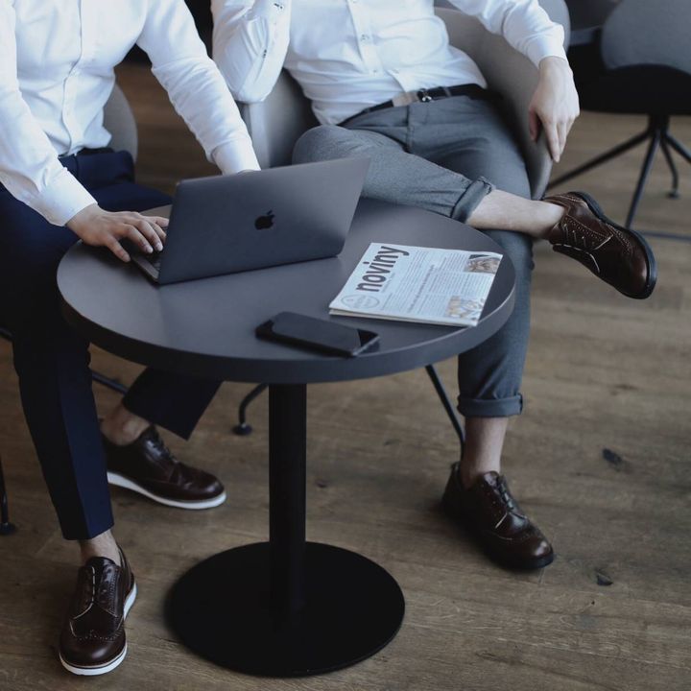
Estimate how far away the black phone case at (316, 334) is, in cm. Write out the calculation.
Opposite edges: (261, 323), (372, 348)
True size ≈ 16.7 cm
Size in pixels = √((372 - 261)² + (348 - 323)²) = 114 px
Focal length ≈ 1920 px
Depth = focal length × true size / size in pixels = 1920 × 16.7 / 114 = 281.3 cm
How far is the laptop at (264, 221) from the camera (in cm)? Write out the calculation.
Opposite edges: (132, 256), (352, 218)
True size ≈ 34.5 cm
Size in pixels = √((352 - 132)² + (256 - 218)²) = 223 px
Depth = focal length × true size / size in pixels = 1920 × 34.5 / 223 = 297.0 cm
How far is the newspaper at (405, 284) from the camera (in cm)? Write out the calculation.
Opposite edges: (330, 314), (502, 254)
True size ≈ 28.0 cm
Size in pixels = √((502 - 330)² + (314 - 254)²) = 182 px
Depth = focal length × true size / size in pixels = 1920 × 28.0 / 182 = 295.4 cm
